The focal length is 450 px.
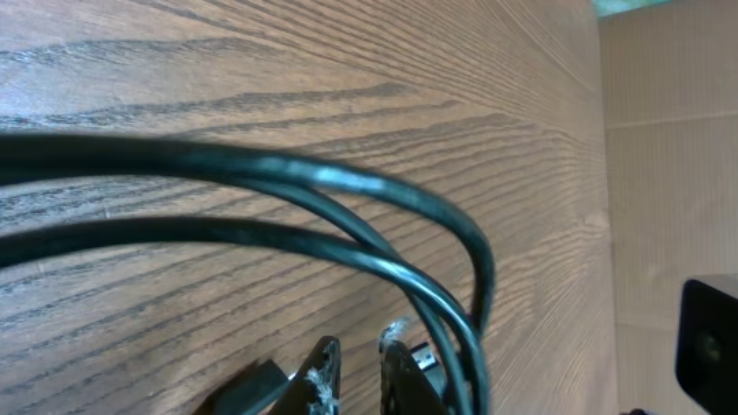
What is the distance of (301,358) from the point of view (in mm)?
173

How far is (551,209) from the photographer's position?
0.495m

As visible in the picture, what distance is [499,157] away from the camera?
364mm

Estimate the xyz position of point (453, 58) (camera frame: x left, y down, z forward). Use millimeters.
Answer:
(-56, -100, 297)

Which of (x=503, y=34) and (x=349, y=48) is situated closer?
(x=349, y=48)

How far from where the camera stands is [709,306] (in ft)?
0.456

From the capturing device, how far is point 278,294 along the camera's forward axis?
164mm

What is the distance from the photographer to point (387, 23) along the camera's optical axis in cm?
23.0

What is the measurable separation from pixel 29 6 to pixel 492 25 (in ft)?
1.088

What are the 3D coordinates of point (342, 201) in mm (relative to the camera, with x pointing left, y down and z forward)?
(12, -3, 197)

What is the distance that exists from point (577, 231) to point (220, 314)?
0.564 meters

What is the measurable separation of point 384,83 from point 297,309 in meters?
0.121

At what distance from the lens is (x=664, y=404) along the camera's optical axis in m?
0.820

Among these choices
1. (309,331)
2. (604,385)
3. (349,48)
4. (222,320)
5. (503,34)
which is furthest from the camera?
(604,385)

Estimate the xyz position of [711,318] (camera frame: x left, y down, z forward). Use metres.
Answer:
(-0.107, 0.035, 0.139)

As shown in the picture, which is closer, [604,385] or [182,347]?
[182,347]

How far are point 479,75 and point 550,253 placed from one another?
241mm

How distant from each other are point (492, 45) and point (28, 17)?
32.6 cm

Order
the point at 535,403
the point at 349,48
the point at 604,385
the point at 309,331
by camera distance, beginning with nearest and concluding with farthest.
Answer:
the point at 309,331
the point at 349,48
the point at 535,403
the point at 604,385

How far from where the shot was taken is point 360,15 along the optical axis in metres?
0.211

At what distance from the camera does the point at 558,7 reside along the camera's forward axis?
562 millimetres

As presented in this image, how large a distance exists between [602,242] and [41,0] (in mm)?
824

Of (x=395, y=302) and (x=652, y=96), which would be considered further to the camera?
(x=652, y=96)
